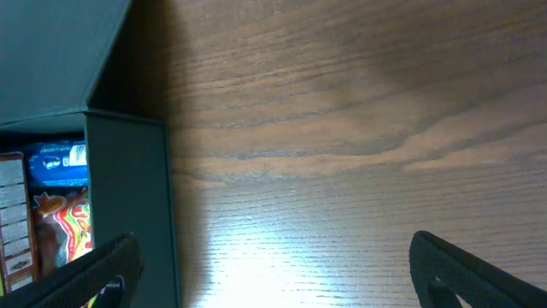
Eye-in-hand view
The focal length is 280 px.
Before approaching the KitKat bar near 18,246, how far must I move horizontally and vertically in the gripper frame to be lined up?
left: 0.206 meters; down: 0.091 meters
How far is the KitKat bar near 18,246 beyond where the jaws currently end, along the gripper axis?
0.099 meters
